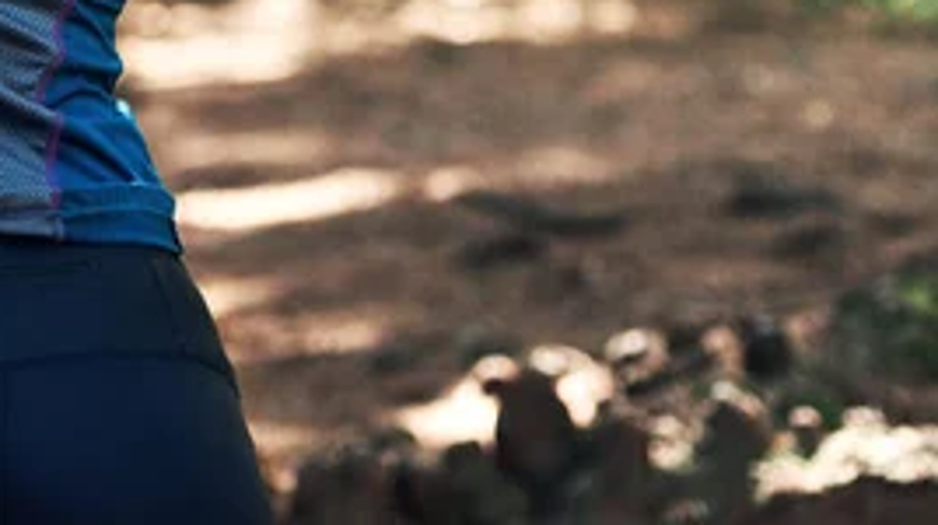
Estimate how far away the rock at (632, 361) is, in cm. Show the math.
Edges: (603, 357), (669, 357)
Physical size: about 12.5 cm
Apparent size = 669 - 603 = 66 px
Focal length: about 5360 px
Distance from the camera = focal length * physical size / apparent size = 5360 * 12.5 / 66 = 1015.2 cm
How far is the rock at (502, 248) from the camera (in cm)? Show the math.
Edges: (460, 259), (544, 242)
Physical size: about 20.9 cm
Apparent size = sqrt((544 - 460)^2 + (259 - 242)^2) = 86 px
Distance from the camera = focal length * physical size / apparent size = 5360 * 20.9 / 86 = 1302.6 cm
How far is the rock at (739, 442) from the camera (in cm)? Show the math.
Edges: (748, 387), (721, 503)
Physical size: about 19.0 cm
Apparent size = sqrt((748 - 721)^2 + (503 - 387)^2) = 119 px
Distance from the camera = focal length * physical size / apparent size = 5360 * 19.0 / 119 = 855.8 cm
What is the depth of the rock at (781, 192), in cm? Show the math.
Edges: (723, 201), (840, 201)
Physical size: about 29.6 cm
Apparent size = 840 - 723 = 117 px
Distance from the camera = focal length * physical size / apparent size = 5360 * 29.6 / 117 = 1356.0 cm
